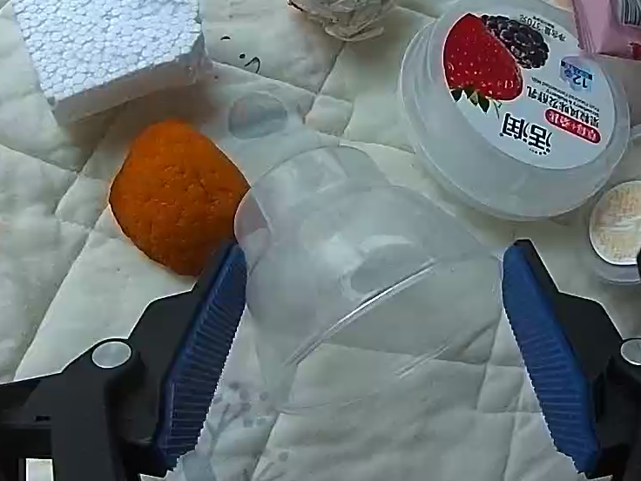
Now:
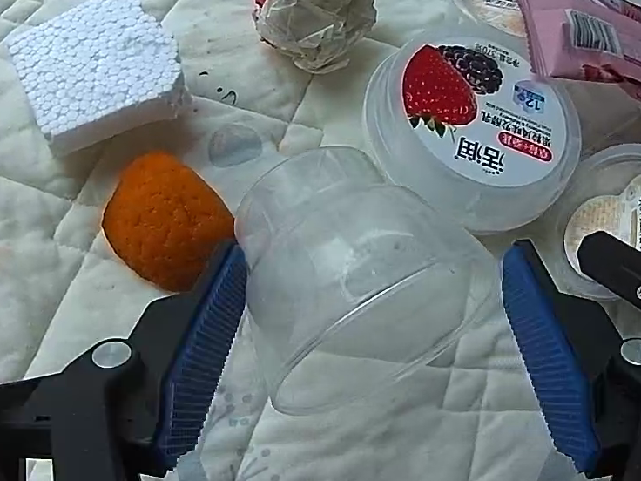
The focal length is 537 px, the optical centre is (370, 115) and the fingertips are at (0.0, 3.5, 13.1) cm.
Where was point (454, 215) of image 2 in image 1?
[495, 199]
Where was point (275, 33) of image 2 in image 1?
out of view
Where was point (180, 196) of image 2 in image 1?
[196, 170]
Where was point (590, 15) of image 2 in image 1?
out of view
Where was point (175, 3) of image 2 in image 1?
out of view
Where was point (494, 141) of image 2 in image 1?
[540, 119]
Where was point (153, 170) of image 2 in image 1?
[167, 140]
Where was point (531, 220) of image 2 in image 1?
[576, 207]
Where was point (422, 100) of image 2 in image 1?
[465, 72]
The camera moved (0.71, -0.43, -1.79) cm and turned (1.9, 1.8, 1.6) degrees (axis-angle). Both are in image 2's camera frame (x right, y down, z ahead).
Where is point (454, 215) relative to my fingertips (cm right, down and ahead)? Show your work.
Match in image 1: (495, 199)
Lens distortion: too large to triangulate
Estimated depth ≈ 19.8 cm
Right of the camera ≈ 3.2 cm
Down from the camera ≈ 3.8 cm
From the fingertips = (right, down, depth) − fingertips = (3.2, 3.8, 19.8) − (0.0, 3.5, 13.1) = (3.2, 0.3, 6.7) cm
Between the fingers? no
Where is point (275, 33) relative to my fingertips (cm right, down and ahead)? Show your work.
Match in image 1: out of view, so can't triangulate
Estimated depth ≈ 21.8 cm
Right of the camera = (x − centre x) × depth / focal length = (275 − 370) × 21.8 / 537 = -3.9 cm
Down from the camera = (y − centre y) × depth / focal length = (33 − 115) × 21.8 / 537 = -3.3 cm
From the fingertips = (right, down, depth) − fingertips = (-3.9, -3.3, 21.8) − (0.0, 3.5, 13.1) = (-3.9, -6.8, 8.7) cm
Between the fingers? no
